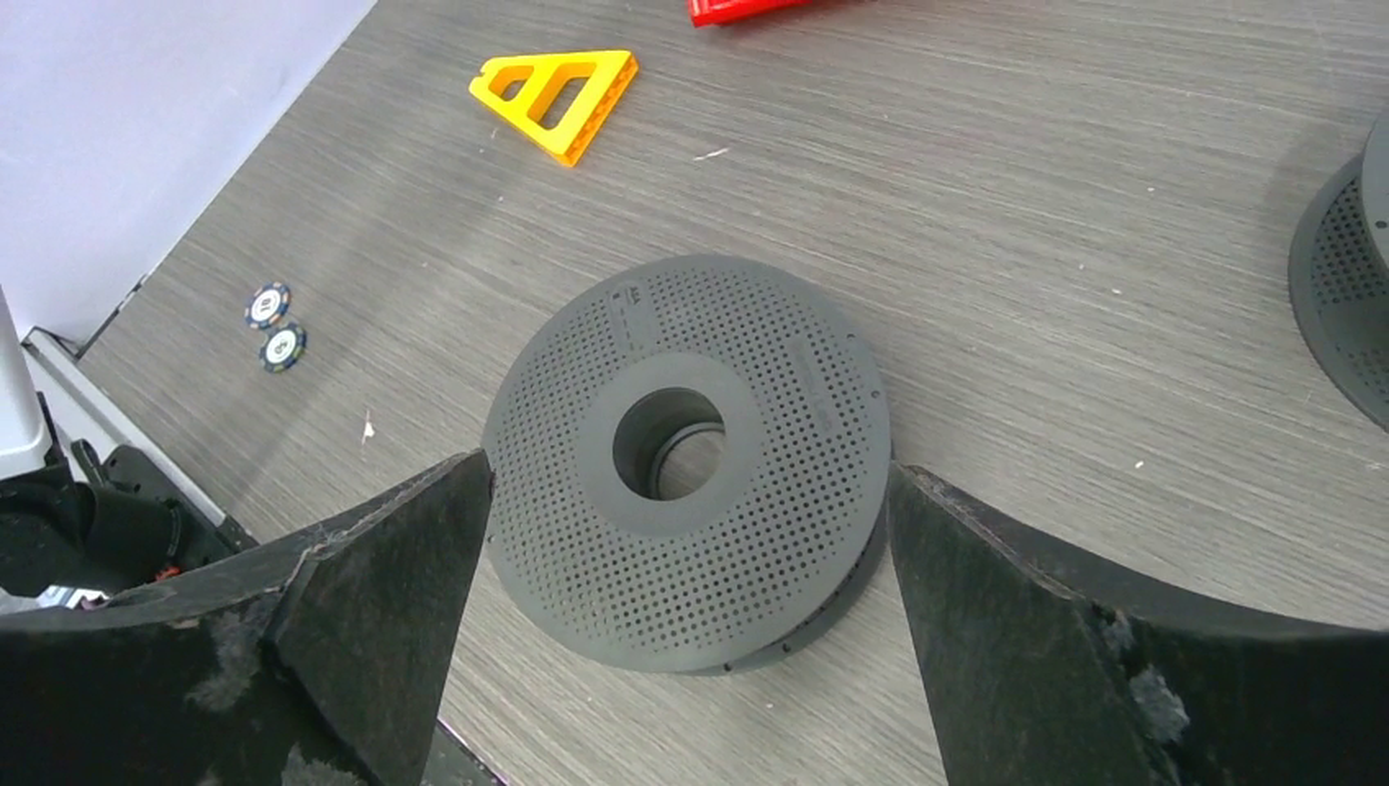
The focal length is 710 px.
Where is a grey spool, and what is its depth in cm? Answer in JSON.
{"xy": [692, 585], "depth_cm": 29.7}
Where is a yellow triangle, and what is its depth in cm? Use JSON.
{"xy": [542, 72], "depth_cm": 53.0}
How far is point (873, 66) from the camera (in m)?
0.457
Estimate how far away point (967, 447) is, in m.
0.350
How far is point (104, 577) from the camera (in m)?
0.422
